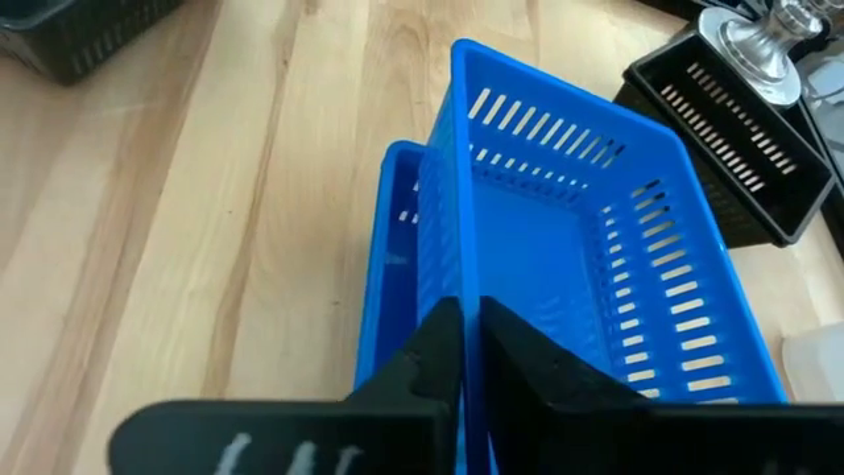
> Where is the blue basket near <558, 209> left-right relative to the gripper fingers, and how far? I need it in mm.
55 right
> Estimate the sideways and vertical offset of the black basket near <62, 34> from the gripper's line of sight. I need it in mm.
173 left and 75 up
